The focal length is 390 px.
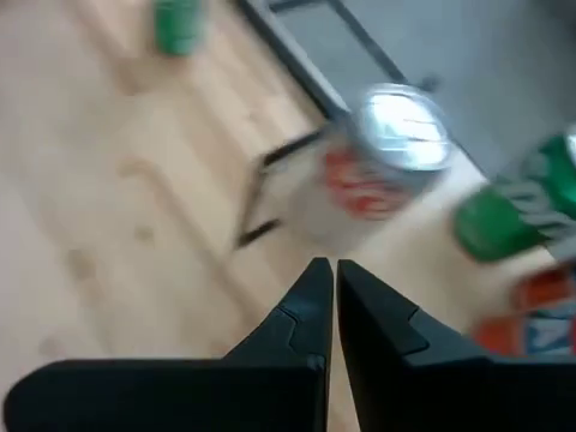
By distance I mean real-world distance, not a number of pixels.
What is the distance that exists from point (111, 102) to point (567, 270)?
0.49m

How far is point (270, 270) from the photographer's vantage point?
1.424 ft

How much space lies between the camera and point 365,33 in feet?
6.20

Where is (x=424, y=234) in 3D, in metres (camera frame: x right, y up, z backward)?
(0.115, -0.016, -0.323)

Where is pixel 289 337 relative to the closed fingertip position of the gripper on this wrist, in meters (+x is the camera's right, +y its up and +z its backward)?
(-0.015, -0.002, 0.045)

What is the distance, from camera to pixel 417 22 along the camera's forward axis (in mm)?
2011

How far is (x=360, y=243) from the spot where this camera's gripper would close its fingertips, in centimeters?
19.6

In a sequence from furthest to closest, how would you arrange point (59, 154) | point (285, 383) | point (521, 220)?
point (59, 154), point (521, 220), point (285, 383)

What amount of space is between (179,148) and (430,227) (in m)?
0.30

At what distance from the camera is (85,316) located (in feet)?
1.23

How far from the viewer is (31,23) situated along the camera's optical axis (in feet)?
1.60

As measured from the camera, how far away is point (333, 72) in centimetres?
173.4

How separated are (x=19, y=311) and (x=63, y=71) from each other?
0.28 meters

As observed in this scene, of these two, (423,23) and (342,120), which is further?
(423,23)

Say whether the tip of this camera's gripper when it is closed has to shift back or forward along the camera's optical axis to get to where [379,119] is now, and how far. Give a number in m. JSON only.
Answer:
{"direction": "forward", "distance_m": 0.091}

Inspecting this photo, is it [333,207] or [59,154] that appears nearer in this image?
[333,207]

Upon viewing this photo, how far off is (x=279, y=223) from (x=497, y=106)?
1870 millimetres

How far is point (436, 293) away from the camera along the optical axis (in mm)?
305

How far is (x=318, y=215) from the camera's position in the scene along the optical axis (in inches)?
10.19

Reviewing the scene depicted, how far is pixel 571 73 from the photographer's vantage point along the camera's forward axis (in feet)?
7.04

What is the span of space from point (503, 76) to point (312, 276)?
92.42 inches

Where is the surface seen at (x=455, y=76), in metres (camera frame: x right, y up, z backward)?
(0.845, 0.704, -1.913)

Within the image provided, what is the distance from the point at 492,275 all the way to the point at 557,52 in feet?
8.39

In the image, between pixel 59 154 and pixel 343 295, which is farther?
pixel 59 154

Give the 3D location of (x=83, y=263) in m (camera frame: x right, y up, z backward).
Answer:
(-0.201, -0.047, -0.394)

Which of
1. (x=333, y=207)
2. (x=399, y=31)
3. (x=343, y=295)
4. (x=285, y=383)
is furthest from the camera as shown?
(x=399, y=31)

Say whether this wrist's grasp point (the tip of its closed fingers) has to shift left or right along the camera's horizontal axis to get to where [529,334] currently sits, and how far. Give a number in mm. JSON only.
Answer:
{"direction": "right", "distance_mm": 132}
